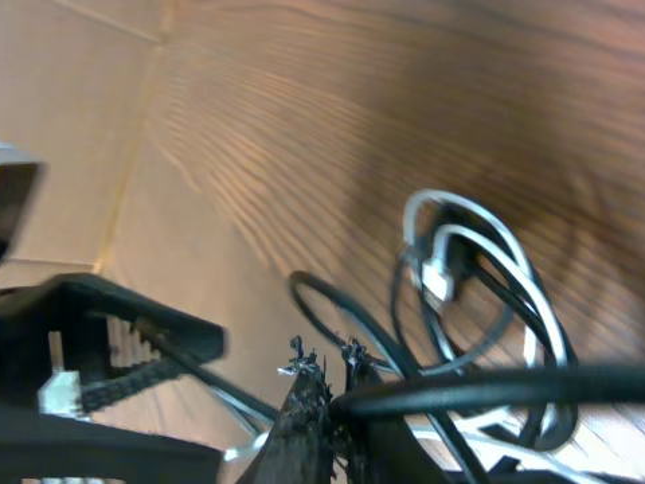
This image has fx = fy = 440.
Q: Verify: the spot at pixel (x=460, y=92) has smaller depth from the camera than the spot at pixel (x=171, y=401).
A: yes
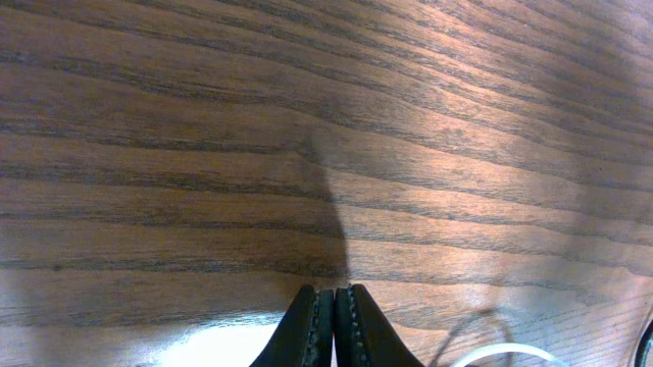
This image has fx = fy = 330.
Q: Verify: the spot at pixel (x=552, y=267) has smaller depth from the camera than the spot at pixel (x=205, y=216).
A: no
